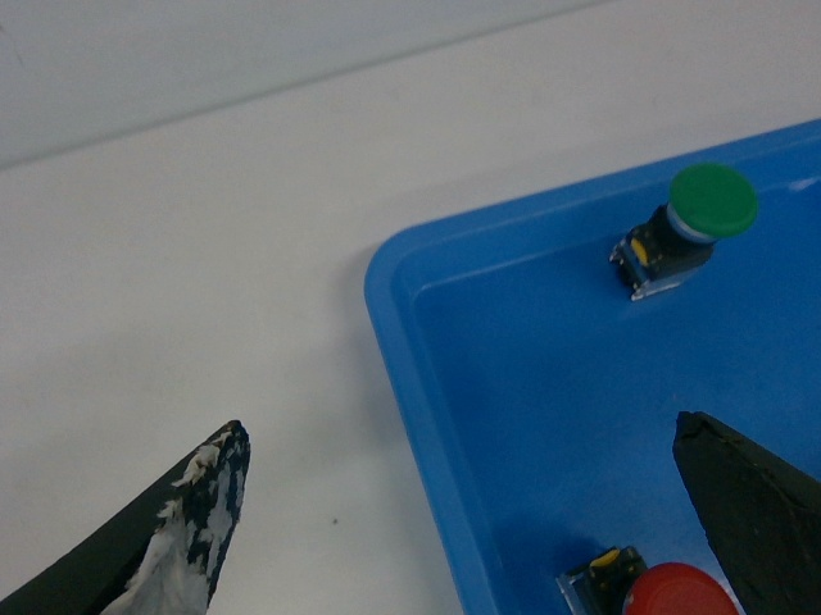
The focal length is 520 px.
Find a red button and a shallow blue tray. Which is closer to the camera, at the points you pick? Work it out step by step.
Red button: pixel (671, 588), depth ≈ 17.0 cm
Shallow blue tray: pixel (543, 387), depth ≈ 26.8 cm
Comparison: 17.0 < 26.8
Closer to the camera: red button
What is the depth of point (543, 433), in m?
0.259
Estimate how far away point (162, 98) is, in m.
0.336
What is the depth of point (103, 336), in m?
0.275
